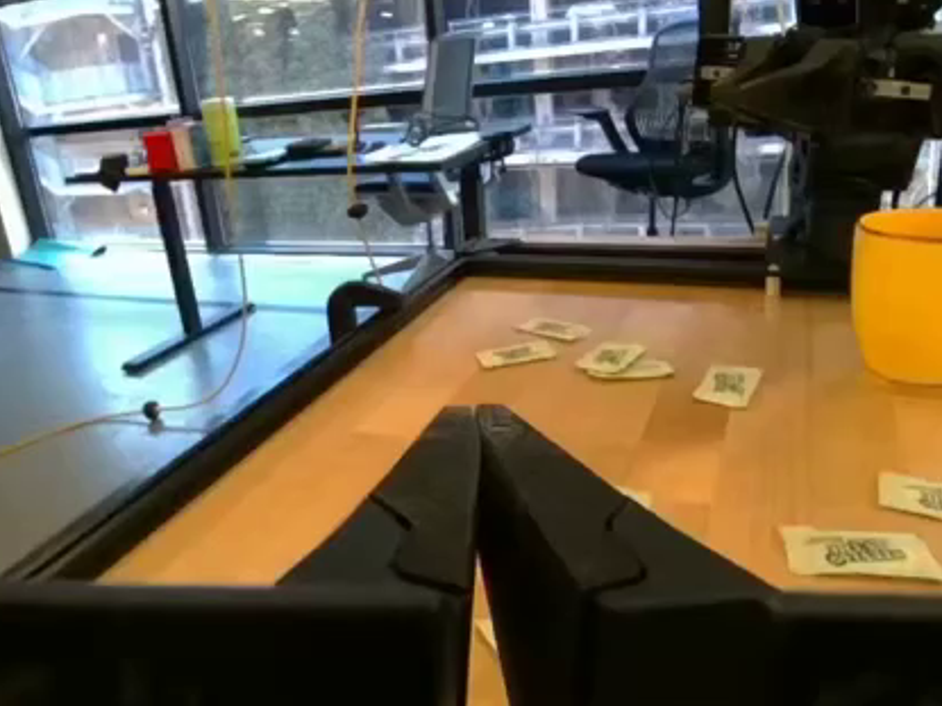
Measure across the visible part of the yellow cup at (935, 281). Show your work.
Physical size ≈ 12.1 cm
Opposite edges: (935, 209), (935, 382)
Apparent size = 382 − 209 = 173 px
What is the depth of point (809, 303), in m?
0.647
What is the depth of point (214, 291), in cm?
364.2
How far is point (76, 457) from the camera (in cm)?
240.7
